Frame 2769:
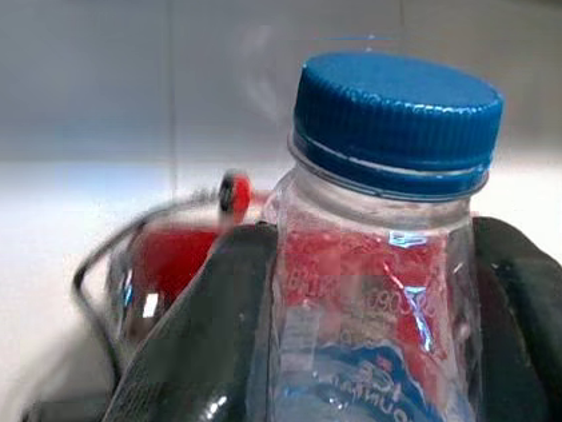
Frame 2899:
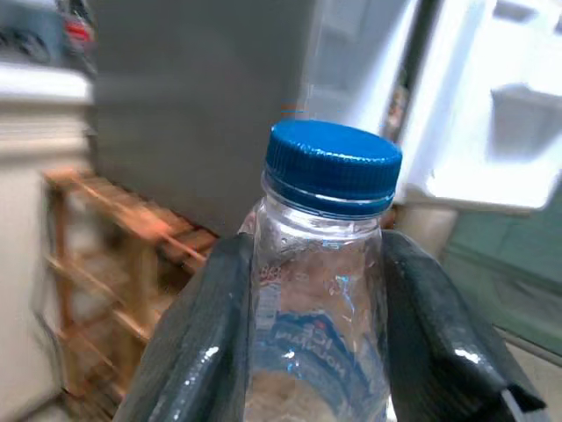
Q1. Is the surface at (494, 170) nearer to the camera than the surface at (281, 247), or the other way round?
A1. The surface at (281, 247), by the look of it.

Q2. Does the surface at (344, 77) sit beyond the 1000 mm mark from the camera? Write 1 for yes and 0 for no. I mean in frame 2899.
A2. 0

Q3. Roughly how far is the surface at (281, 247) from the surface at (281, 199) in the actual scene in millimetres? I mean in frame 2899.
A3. Around 10 mm.

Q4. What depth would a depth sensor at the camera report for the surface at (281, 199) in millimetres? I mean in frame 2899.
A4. About 76 mm.

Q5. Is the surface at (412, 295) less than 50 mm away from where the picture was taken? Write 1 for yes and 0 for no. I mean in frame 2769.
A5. 0

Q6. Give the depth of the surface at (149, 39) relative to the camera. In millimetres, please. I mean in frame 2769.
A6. Depth: 444 mm.

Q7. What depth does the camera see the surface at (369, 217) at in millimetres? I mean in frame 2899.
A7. About 75 mm from the camera.

